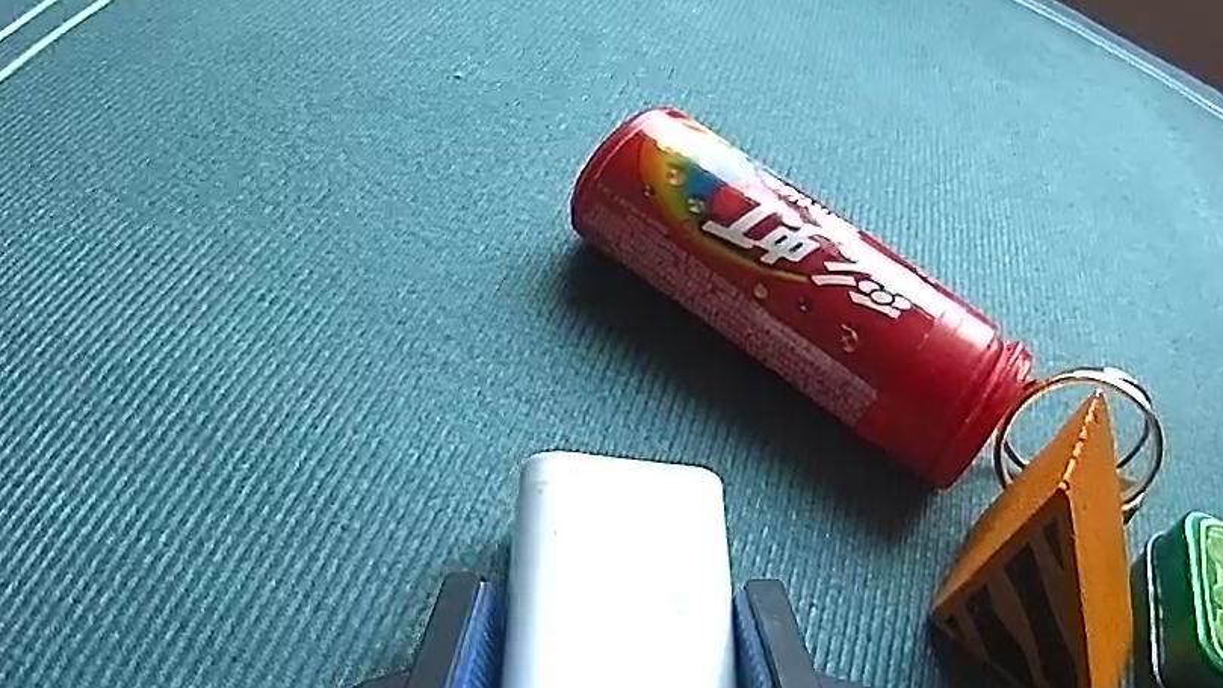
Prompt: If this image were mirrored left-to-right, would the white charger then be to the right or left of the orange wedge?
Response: right

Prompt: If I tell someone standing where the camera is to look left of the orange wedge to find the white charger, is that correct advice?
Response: yes

